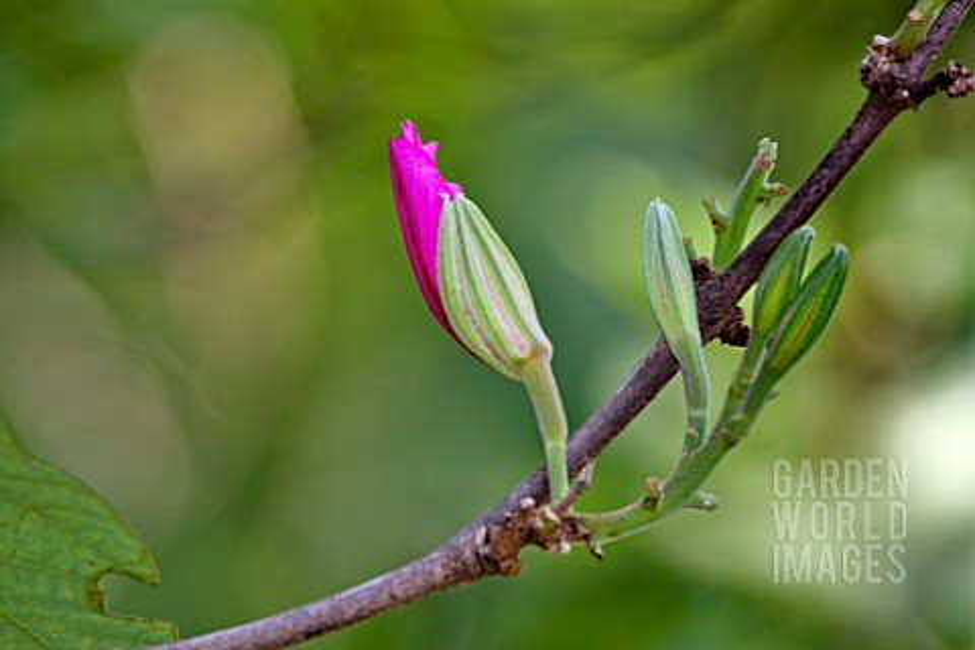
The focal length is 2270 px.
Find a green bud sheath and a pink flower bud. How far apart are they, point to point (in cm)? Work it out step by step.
Green bud sheath: pixel (498, 319), depth ≈ 29.9 cm
Pink flower bud: pixel (421, 210), depth ≈ 30.4 cm
Gap across the image ≈ 1.8 cm
Depth gap = 30.4 - 29.9 = 0.5 cm
Distance = √(gap across the image² + depth gap²) = √(1.8² + 0.5²) = 1.9 cm
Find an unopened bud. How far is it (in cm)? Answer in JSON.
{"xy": [677, 309], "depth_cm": 29.1}
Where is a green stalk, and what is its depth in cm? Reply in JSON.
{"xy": [549, 423], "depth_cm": 29.1}
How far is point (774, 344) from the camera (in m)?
0.29
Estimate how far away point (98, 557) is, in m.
0.34
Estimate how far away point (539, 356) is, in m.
0.30
